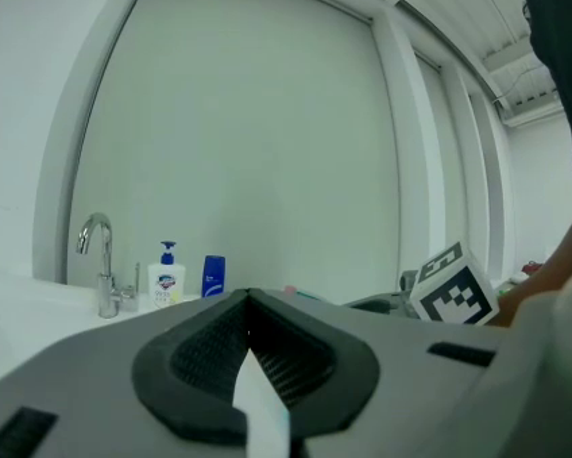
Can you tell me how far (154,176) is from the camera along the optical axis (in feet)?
1.89

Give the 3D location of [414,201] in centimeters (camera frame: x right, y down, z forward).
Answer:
(68.6, -11.6, 102.8)

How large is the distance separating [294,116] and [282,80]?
18.6 centimetres

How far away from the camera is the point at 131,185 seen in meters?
0.54

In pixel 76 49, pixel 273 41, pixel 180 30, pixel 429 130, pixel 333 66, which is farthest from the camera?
pixel 429 130

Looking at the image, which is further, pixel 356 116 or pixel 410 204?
pixel 410 204

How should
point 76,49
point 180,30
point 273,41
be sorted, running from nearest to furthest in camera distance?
1. point 76,49
2. point 180,30
3. point 273,41

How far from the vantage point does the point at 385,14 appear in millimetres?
901

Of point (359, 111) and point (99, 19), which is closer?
point (99, 19)

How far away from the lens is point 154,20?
469mm

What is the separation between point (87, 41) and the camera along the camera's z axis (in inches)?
10.87

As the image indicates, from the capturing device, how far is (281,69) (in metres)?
0.75

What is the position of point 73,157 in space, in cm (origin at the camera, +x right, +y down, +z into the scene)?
(-69.6, -20.3, 41.9)

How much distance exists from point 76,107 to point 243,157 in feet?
2.06

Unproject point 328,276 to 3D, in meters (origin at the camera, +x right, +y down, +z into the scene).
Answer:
(0.184, 0.205, 0.908)

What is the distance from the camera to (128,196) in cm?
54.3

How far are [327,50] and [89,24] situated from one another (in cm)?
112.7

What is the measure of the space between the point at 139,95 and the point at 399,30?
168.8 cm

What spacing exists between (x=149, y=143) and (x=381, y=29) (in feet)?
5.38

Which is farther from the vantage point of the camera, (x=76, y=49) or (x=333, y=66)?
(x=333, y=66)

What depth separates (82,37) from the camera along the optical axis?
25.6 cm

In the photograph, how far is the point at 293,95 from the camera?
78.0 cm

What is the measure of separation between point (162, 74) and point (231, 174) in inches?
19.40
